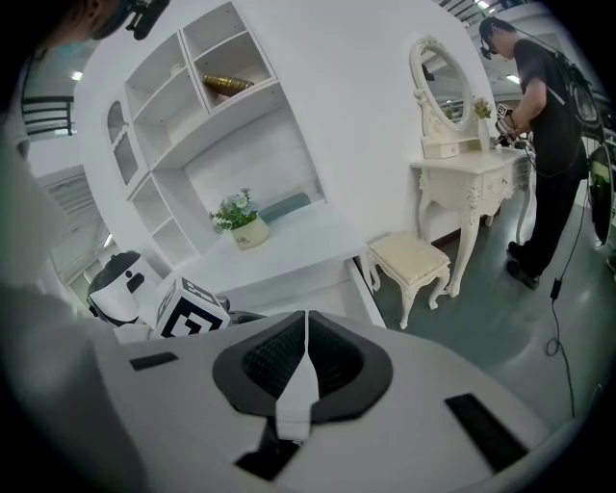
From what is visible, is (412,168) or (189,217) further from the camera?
(412,168)

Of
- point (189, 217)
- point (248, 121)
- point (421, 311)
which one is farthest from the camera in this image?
point (421, 311)

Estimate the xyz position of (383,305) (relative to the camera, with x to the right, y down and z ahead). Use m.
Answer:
(0.477, 0.398, 0.841)

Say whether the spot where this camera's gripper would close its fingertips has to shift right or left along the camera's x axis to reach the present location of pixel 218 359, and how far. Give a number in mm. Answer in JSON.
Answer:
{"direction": "left", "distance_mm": 29}

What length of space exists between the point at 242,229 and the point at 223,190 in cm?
48.7

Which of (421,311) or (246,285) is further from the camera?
(421,311)

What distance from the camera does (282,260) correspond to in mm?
332

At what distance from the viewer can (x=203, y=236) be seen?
708 mm

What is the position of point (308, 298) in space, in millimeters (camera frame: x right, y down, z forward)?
(-3, 143, 365)

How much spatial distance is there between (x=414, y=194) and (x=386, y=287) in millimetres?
655

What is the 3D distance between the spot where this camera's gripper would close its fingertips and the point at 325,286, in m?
0.28

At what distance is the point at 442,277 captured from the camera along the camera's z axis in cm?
54.9

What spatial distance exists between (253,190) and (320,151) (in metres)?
0.41

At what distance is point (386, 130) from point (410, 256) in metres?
0.68

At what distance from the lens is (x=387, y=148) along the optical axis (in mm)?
667

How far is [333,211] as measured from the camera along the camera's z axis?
47.0 cm

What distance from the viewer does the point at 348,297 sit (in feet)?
1.06

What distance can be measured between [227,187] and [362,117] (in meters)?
0.82

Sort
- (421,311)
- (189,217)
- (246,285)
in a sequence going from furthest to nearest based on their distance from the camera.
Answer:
(421,311) → (189,217) → (246,285)

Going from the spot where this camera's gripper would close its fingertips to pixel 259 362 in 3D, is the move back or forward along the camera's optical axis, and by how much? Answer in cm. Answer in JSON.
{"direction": "back", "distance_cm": 5.0}

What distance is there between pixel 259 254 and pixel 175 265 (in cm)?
73.7

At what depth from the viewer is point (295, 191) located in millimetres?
767

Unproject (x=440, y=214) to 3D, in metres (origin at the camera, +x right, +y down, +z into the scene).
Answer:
(0.976, -0.224, 0.860)

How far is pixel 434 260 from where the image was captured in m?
0.53

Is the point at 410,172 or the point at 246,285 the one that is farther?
the point at 410,172

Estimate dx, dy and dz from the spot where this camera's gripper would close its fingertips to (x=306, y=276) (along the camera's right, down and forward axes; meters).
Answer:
(-0.001, 0.027, 0.246)

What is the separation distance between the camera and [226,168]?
680mm
